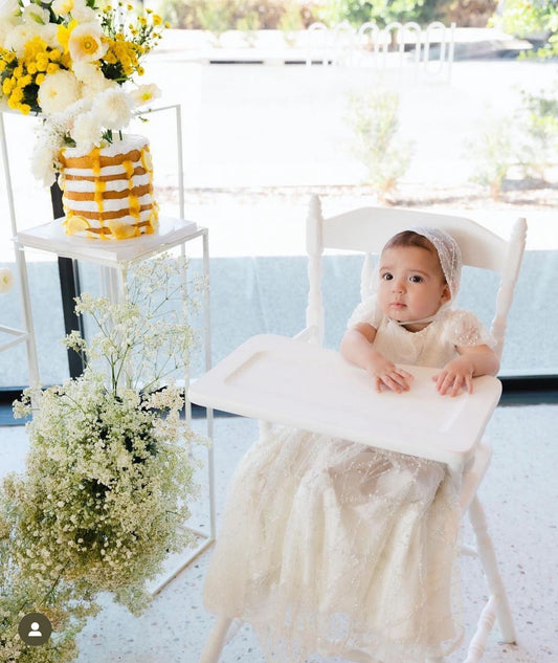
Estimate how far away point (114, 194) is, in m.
1.603
